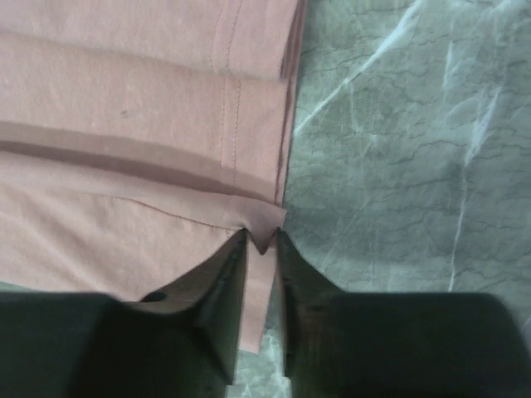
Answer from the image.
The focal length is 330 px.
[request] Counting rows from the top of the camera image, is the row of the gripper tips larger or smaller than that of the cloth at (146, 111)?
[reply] larger
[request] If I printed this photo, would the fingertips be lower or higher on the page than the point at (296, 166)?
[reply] lower
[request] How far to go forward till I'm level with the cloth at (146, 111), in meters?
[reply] 0.040
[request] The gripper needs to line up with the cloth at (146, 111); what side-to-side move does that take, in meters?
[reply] 0.051 to the left
